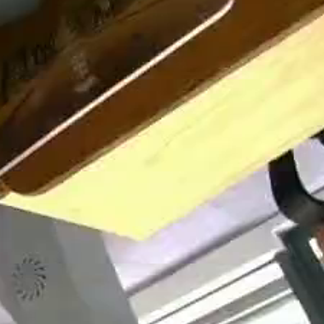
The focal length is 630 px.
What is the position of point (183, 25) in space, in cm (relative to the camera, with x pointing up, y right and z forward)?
(2.1, 0.3, 10.4)

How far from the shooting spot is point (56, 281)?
4.459 feet

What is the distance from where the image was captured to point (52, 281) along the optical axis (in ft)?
4.481

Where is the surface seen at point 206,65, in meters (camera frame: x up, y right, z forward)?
(0.021, 0.009, 0.143)

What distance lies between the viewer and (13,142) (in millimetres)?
111

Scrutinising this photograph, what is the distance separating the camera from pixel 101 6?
0.122m

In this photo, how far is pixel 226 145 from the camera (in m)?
0.515

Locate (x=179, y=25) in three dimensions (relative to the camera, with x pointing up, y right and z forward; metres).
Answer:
(0.022, 0.002, 0.104)

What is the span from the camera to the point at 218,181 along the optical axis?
0.578m

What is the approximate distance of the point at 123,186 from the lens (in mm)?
511

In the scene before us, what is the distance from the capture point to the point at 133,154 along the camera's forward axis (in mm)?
463

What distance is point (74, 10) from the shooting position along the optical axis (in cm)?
12.6
